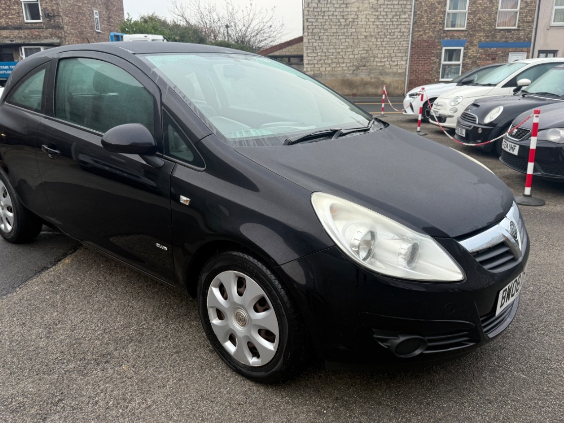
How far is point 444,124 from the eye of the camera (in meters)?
9.56

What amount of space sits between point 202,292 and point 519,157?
4.75m

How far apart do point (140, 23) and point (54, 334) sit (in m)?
29.8

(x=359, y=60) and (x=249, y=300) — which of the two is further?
(x=359, y=60)

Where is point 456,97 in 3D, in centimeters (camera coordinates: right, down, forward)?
(352, -230, 946)

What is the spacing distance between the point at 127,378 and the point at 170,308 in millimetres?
691

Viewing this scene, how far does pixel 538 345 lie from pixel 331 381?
3.93ft

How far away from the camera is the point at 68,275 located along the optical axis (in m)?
3.41

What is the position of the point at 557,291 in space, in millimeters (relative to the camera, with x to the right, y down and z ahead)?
(1861, 542, 3197)

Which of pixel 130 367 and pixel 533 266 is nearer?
pixel 130 367

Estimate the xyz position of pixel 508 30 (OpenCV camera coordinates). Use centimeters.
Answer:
(1125, -899, 2333)

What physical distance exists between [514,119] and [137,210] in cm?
631

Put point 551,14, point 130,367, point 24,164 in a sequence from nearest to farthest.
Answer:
1. point 130,367
2. point 24,164
3. point 551,14

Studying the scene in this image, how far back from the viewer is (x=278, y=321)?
6.77 feet

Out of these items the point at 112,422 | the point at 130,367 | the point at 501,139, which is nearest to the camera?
the point at 112,422

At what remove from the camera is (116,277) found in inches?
134

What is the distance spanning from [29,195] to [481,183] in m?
3.07

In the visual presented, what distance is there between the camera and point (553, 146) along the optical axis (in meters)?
5.21

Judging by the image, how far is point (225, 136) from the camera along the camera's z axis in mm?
2353

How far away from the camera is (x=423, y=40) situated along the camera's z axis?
23.3 m

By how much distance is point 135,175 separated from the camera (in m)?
2.53

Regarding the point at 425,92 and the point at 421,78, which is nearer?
the point at 425,92

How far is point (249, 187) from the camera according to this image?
2.12m
